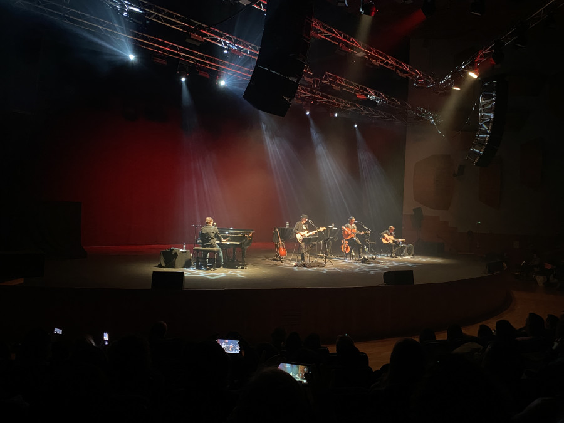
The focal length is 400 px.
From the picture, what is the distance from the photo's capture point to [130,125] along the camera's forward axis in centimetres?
1199

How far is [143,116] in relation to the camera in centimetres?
1221

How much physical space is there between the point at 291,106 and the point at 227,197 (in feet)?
13.8

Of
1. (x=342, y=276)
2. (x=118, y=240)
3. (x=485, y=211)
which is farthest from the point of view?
(x=485, y=211)

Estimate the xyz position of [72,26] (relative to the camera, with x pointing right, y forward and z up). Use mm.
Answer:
(-5333, 10234, 4704)

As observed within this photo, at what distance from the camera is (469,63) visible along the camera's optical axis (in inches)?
397

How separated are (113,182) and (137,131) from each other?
1.69m

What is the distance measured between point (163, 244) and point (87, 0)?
22.5ft

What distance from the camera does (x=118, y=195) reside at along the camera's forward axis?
11.8 m

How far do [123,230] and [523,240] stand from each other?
12.9 m

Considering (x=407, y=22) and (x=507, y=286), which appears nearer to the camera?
(x=507, y=286)

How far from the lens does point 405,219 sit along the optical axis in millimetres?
16859

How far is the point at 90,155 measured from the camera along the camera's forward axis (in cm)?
1130

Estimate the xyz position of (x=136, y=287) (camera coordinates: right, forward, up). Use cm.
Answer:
(-225, 624, -119)

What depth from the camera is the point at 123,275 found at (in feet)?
24.8

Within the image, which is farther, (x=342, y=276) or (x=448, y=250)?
(x=448, y=250)

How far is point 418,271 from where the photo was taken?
31.2ft

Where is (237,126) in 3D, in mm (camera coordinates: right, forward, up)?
(-1590, 14273, 3024)

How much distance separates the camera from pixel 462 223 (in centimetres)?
1520

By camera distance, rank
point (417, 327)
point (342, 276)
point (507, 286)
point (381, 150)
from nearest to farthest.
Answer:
point (417, 327)
point (342, 276)
point (507, 286)
point (381, 150)

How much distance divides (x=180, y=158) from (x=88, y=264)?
5.14m

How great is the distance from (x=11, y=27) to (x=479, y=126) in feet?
35.5

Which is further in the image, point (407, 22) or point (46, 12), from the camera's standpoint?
point (407, 22)
